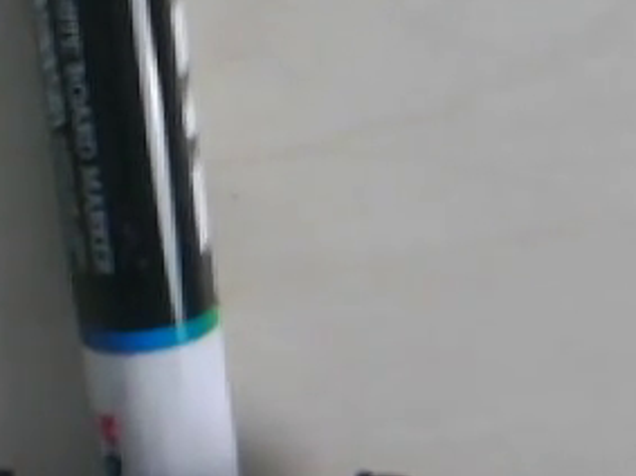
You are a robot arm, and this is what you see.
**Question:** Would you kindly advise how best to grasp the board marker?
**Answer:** Gently, across its narrow barrel

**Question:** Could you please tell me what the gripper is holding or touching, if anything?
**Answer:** Nothing, as far as can be seen

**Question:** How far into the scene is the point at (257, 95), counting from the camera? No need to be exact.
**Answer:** 119 millimetres

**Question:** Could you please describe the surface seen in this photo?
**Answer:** A pale, smooth surface with faint streaks

